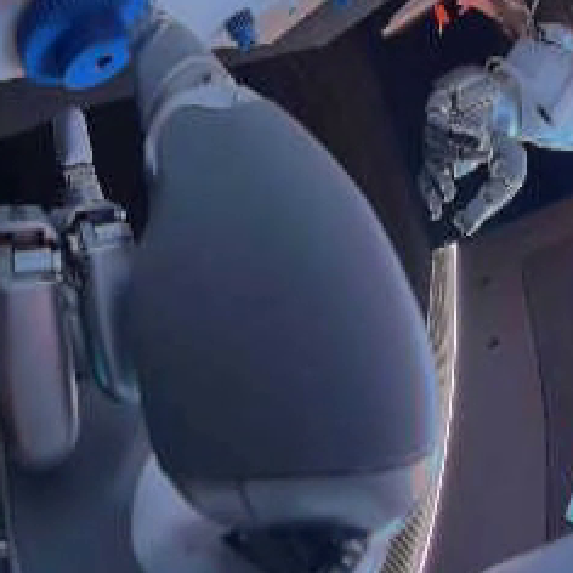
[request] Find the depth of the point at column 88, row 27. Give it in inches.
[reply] 3.0 inches.
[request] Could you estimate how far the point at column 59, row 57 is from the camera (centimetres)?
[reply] 8.0 centimetres.
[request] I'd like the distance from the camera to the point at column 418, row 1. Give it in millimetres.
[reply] 1301 millimetres.
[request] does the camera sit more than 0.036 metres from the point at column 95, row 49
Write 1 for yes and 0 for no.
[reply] 1
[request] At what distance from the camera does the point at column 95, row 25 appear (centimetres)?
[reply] 7.8 centimetres.
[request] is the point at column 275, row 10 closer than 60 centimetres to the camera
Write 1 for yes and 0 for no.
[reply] 1
